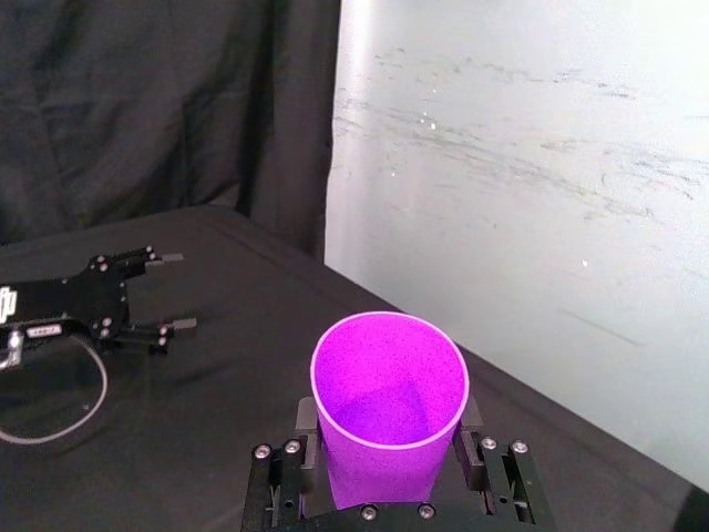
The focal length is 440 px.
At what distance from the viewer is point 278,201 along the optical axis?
0.915 meters

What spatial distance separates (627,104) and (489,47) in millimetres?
223

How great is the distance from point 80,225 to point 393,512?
791 mm

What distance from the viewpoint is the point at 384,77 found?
2.701 ft

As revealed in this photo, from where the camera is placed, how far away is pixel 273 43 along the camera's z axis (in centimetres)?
76.7

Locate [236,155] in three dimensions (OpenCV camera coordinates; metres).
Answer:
(-0.234, -0.224, 0.833)

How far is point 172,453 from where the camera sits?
1.223 feet

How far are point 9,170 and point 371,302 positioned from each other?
0.571 m

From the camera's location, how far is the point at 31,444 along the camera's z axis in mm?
371

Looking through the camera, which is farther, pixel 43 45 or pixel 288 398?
pixel 43 45

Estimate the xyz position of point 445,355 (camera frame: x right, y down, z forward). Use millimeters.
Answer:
(34, 32, 168)

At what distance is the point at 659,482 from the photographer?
375 millimetres

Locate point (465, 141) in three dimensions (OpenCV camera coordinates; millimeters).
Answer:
(180, -222, 733)

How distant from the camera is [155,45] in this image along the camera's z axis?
66.7cm

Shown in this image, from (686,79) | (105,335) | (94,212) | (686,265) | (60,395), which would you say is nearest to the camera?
(105,335)

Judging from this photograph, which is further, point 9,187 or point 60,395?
point 9,187

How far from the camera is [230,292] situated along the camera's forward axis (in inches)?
23.55

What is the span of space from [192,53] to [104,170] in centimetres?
23.6

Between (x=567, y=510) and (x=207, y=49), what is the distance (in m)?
0.777

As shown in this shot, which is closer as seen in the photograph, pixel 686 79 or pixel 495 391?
pixel 495 391

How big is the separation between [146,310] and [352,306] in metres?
0.262

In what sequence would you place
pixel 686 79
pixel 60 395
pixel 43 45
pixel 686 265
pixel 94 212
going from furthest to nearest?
pixel 94 212 → pixel 43 45 → pixel 686 265 → pixel 686 79 → pixel 60 395

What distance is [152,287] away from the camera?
594 millimetres
